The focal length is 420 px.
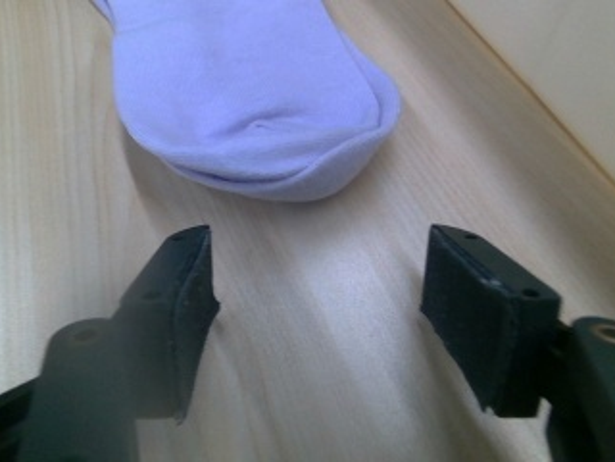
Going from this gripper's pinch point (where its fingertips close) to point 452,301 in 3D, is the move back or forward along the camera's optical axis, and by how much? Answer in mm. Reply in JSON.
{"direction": "back", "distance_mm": 29}

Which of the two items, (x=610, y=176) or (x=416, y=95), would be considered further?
(x=416, y=95)

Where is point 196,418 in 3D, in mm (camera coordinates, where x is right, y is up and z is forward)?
(-27, -45, 99)

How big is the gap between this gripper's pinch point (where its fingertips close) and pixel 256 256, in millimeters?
18

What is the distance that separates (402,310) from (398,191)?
37 mm

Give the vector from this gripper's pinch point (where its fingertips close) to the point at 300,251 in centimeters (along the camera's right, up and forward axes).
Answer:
(-0.4, 0.3, 0.7)

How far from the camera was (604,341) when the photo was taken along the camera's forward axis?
0.06 m

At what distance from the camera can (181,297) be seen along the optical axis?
70 millimetres

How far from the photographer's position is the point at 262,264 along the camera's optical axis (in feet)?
0.39

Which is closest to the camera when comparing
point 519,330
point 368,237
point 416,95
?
point 519,330

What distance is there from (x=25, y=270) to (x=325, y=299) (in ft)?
0.29

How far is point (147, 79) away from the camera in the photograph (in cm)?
14.5

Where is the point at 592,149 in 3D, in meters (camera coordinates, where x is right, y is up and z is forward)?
(0.084, 0.024, 0.128)

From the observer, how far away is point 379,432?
0.10 meters

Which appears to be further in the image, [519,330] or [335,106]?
[335,106]

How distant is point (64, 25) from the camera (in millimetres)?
173

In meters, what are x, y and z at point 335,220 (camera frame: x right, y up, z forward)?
(0.008, 0.003, 0.124)

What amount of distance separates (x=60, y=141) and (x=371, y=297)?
0.12 meters

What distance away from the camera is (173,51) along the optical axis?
0.498 ft

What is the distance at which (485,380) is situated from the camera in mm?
74

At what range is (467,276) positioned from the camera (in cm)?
7.8

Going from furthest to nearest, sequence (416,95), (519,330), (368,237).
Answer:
(416,95), (368,237), (519,330)

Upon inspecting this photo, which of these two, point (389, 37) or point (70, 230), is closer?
point (70, 230)

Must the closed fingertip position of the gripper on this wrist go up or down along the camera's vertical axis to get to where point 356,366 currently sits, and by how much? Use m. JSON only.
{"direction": "down", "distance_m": 0.025}

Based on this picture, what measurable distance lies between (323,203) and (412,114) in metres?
0.05

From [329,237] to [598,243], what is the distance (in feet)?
0.24

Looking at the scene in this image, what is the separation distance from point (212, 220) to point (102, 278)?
1.40 inches
